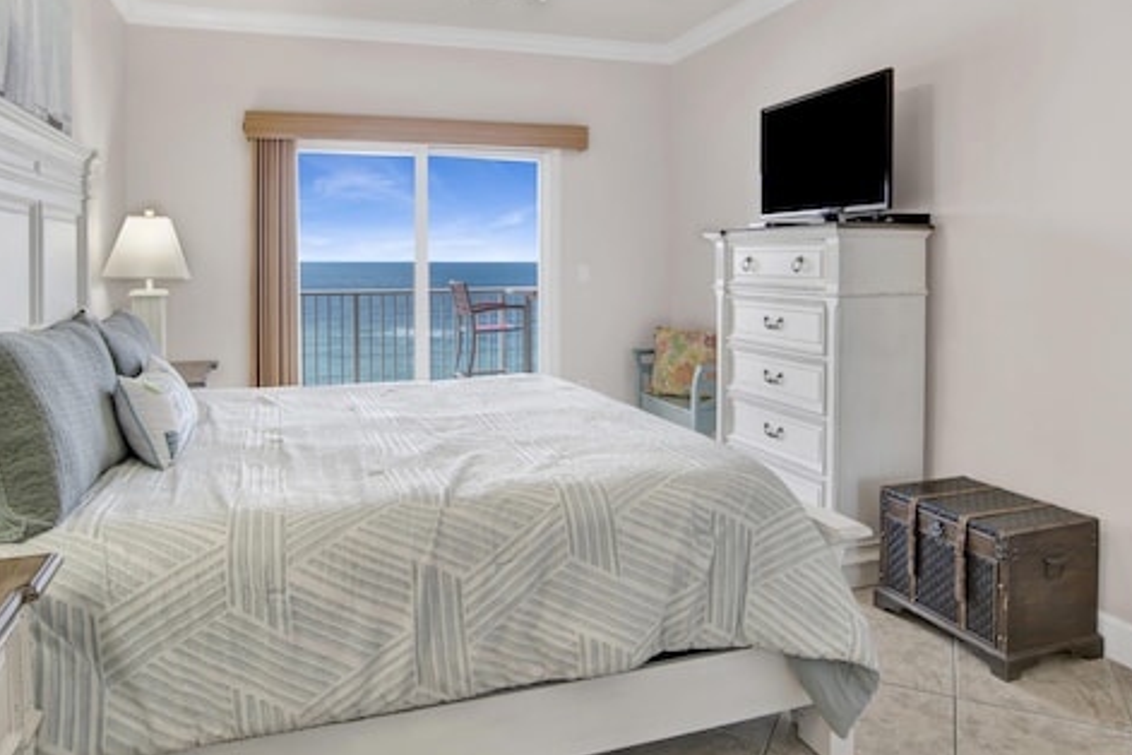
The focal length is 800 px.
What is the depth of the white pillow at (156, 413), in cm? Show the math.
Edge pixels: (157, 357), (157, 469)
True size ≈ 28.7 cm
Apparent size = 469 − 357 = 112 px
Depth = focal length × true size ÷ apparent size = 800 × 28.7 ÷ 112 = 205.0 cm
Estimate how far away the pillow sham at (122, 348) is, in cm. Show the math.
Edge pixels: (114, 311), (141, 373)
True size ≈ 21.8 cm
Apparent size = √((141 − 114)² + (373 − 311)²) = 68 px
Depth = focal length × true size ÷ apparent size = 800 × 21.8 ÷ 68 = 256.5 cm
